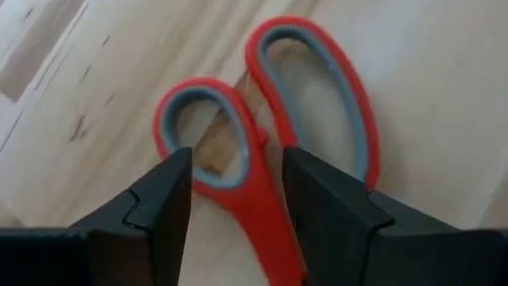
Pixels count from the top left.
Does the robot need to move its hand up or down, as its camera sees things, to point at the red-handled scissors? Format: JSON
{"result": "down"}
